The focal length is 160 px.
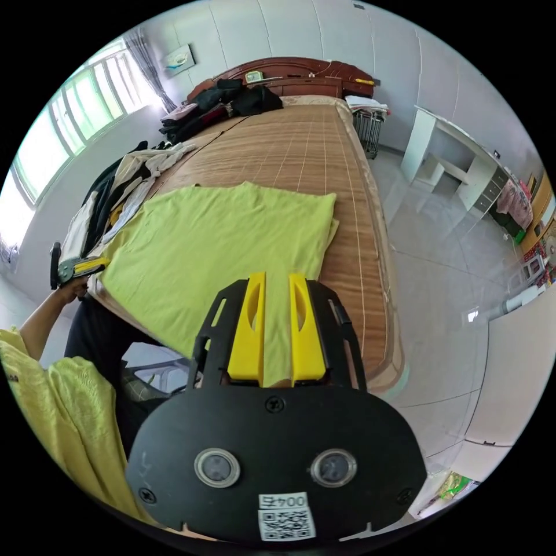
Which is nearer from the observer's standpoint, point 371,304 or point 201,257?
point 371,304

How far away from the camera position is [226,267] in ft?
0.855

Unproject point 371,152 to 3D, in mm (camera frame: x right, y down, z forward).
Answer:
(1007, -1405, 1261)

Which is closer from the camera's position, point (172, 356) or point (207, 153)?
point (207, 153)

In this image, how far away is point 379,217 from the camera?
0.984ft

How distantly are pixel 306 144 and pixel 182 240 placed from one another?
56.0cm

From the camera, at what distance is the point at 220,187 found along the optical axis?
408 mm

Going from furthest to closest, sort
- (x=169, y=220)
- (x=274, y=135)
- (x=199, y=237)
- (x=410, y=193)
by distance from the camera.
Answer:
(x=410, y=193)
(x=274, y=135)
(x=169, y=220)
(x=199, y=237)

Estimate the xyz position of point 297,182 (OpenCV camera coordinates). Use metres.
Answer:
(0.046, -0.257, 0.373)

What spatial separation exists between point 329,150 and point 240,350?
2.138 ft

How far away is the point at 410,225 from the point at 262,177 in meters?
1.177

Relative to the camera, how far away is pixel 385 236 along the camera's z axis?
0.921ft

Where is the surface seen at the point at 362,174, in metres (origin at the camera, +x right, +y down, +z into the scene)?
(0.237, -0.307, 0.368)

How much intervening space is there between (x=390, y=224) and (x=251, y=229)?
1.124m

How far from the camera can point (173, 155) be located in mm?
582

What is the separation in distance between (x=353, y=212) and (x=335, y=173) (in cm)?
16.8

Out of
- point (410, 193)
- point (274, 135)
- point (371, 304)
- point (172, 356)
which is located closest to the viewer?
point (371, 304)

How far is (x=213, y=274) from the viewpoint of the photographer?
0.254 m

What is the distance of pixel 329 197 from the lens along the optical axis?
1.010ft

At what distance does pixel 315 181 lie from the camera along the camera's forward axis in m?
0.366

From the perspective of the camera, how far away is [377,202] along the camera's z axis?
0.325 meters

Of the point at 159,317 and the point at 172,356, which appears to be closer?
the point at 159,317

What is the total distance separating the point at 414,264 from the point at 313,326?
1135mm
